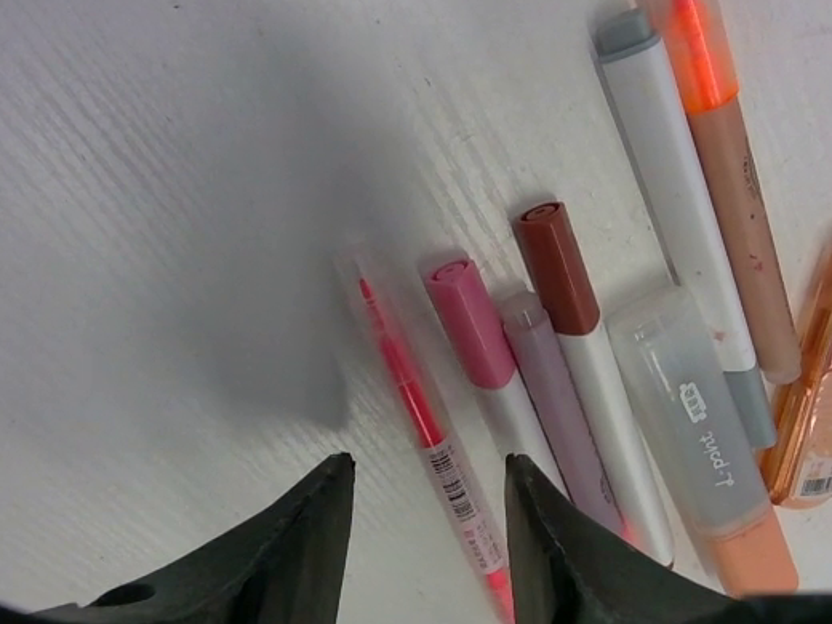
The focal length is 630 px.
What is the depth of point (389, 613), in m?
0.189
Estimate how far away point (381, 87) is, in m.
0.126
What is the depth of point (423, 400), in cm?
15.2
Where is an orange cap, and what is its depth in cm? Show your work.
Location: (754, 557)
Edges: (719, 572), (785, 547)
Apparent size = sqrt((785 - 719)^2 + (572 - 547)^2) = 71 px
Actual size ≈ 2.1 cm
Depth = focal length * actual size / apparent size = 630 * 2.1 / 71 = 18.6 cm
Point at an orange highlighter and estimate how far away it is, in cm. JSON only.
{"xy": [679, 2], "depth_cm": 12.7}
